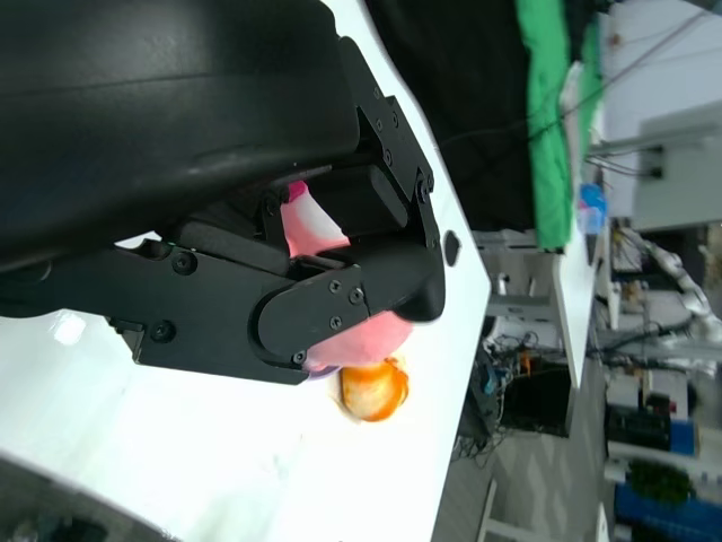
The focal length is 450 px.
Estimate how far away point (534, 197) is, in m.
1.030
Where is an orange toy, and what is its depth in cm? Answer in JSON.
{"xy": [372, 390], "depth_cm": 45.5}
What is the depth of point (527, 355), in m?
2.967
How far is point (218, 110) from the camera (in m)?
0.067
